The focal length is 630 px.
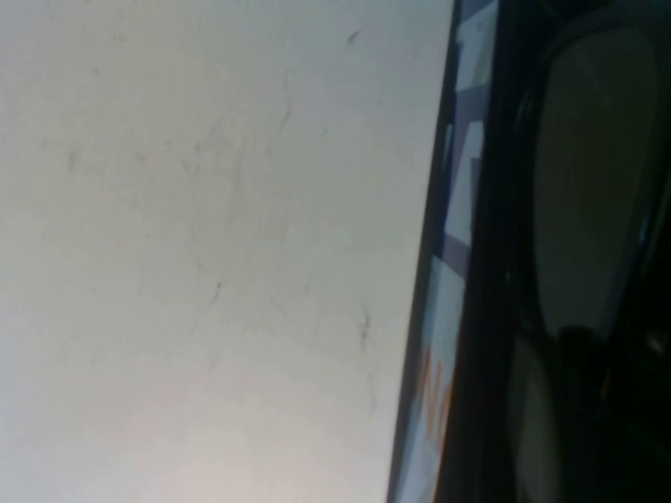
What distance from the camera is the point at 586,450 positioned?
78 millimetres

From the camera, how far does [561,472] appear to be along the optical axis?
0.074 meters

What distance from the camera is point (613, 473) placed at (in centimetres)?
7.3

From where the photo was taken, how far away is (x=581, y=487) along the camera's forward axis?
7.0cm

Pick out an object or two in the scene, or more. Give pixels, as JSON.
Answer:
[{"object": "glasses", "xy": [592, 178]}]
